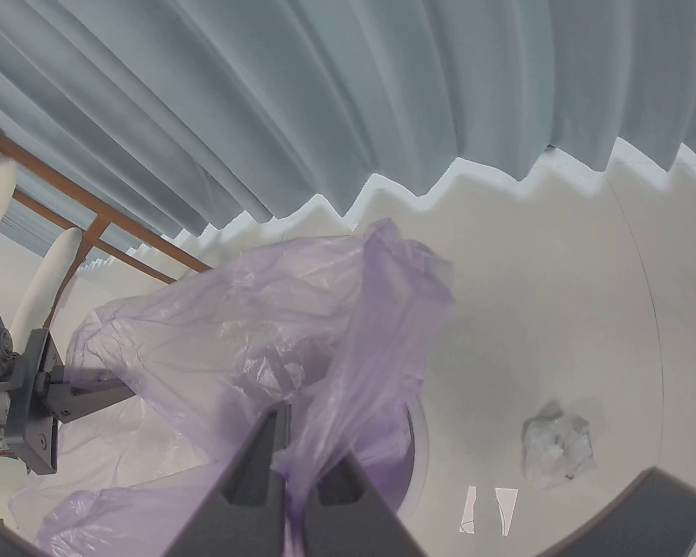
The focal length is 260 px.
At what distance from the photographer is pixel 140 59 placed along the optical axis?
0.870ft

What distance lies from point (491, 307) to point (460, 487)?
0.279m

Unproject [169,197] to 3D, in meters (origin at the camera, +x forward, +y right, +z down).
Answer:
(0.665, -0.555, -0.260)

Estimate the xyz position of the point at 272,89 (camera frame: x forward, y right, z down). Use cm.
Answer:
(33.5, -10.7, -29.9)

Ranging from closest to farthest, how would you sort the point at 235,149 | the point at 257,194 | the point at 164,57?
the point at 164,57, the point at 235,149, the point at 257,194

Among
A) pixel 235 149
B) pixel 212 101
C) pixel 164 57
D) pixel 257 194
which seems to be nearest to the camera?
pixel 164 57

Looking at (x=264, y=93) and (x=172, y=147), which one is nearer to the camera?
(x=264, y=93)

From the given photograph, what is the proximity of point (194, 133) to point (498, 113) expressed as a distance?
58.5 centimetres

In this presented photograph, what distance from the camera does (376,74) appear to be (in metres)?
0.351

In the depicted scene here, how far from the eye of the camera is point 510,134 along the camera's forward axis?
407 mm

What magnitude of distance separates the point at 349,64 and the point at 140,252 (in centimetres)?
128.3

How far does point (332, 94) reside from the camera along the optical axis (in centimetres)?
40.3

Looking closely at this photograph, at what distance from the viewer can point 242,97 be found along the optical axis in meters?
0.414

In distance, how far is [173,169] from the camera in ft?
1.828

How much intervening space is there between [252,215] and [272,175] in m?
0.151

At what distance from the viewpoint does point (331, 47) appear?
338 mm

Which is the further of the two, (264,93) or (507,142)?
(507,142)

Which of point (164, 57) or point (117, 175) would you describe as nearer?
point (164, 57)

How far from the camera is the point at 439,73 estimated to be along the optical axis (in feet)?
1.127

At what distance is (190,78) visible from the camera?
33.5 cm

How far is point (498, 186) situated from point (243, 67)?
51.6 centimetres

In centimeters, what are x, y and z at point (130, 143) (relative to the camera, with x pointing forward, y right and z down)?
(44.4, -52.2, -33.9)

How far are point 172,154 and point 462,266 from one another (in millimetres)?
727
